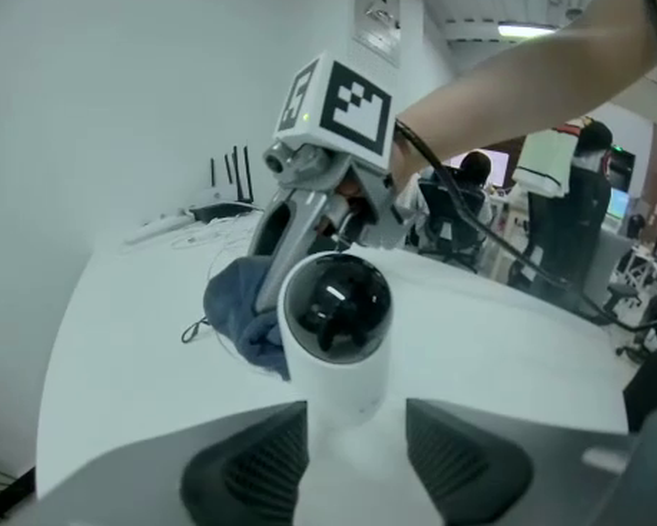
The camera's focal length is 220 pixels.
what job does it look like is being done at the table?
Possibly wiping or handling an object with a cloth

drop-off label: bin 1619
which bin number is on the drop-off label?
Bin 1619

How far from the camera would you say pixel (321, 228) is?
15.2 cm

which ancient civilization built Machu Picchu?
The Inca

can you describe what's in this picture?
A gripper's view of a white table with a white object topped by a glossy black dome, a second hand-held gripper with a marker cube beside a dark blue cloth, a router behind, and people in an office in the background.

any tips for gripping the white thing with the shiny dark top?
Grip the white sides, avoid the glossy dome

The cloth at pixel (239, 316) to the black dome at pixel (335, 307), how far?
9.6 cm

